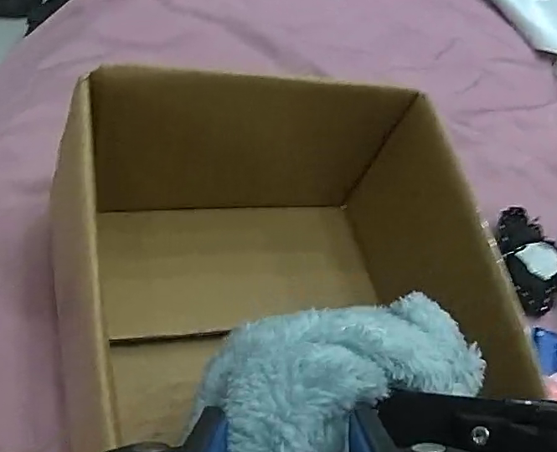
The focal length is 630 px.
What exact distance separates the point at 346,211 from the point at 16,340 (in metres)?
0.187

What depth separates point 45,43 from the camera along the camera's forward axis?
392mm

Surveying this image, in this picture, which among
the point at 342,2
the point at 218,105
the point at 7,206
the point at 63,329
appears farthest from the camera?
the point at 342,2

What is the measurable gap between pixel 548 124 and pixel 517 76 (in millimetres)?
58

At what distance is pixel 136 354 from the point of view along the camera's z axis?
26.6cm

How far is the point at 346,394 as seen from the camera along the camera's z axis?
5.58 inches

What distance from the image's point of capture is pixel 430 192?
275mm

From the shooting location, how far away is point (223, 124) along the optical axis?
272 millimetres

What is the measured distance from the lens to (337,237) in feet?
1.094

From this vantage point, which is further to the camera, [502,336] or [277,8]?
[277,8]

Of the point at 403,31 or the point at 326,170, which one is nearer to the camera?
the point at 326,170

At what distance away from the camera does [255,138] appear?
28.4 cm

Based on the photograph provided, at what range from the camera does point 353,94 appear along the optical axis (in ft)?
0.895

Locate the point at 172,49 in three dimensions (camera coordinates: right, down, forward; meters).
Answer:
(-0.068, -0.113, 0.386)

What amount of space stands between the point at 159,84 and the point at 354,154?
0.110 metres

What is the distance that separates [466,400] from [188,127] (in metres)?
0.179

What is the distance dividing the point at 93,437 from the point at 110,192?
14.5 centimetres

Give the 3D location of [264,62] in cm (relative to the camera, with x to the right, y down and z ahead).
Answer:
(-1.0, -10.8, 40.4)

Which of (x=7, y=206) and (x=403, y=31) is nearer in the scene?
(x=7, y=206)

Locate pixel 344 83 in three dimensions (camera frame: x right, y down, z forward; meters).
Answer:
(0.028, -0.062, 0.266)

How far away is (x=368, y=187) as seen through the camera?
0.323 meters

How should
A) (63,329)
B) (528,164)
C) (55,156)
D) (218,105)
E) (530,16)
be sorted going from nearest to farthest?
(63,329) < (218,105) < (55,156) < (528,164) < (530,16)

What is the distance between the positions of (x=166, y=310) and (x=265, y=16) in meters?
0.254
